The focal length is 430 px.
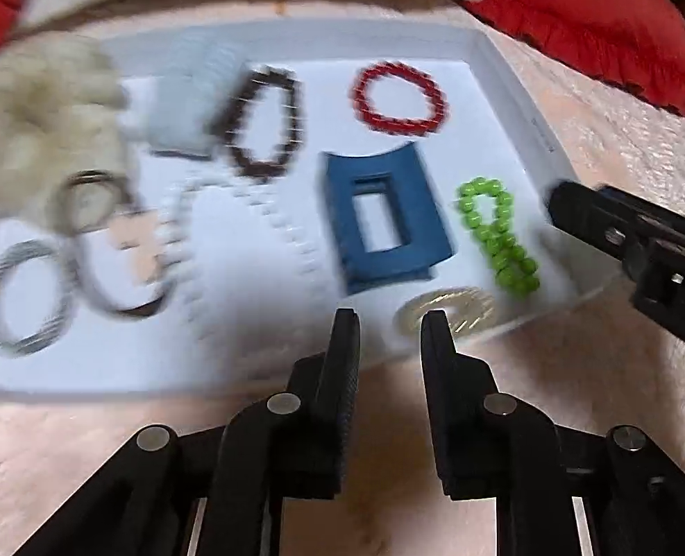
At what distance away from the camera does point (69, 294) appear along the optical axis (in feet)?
0.587

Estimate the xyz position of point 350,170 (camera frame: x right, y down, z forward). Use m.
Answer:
(0.004, -0.050, 0.197)

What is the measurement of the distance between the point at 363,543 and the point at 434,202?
0.157m

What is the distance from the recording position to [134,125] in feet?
0.730

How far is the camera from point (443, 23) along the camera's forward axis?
0.258 meters

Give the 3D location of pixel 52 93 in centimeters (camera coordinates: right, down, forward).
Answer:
(-16.5, -9.4, 18.2)

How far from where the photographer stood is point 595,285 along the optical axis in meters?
0.222

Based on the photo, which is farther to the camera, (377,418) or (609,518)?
(377,418)

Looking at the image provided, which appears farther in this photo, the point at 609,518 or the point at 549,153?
the point at 549,153

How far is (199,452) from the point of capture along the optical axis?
0.077 m

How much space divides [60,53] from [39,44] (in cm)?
1.8

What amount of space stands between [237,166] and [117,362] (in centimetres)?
11.7

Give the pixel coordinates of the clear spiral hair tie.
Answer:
[447, 310]

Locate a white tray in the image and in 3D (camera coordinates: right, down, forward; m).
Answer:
(520, 96), at (0.116, -0.118, 0.244)

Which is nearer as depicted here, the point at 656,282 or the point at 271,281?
the point at 656,282

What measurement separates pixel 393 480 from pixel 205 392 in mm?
88

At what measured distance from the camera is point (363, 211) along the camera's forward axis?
0.719 ft

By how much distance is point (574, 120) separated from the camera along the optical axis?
0.268 m

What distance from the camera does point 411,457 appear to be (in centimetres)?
17.6
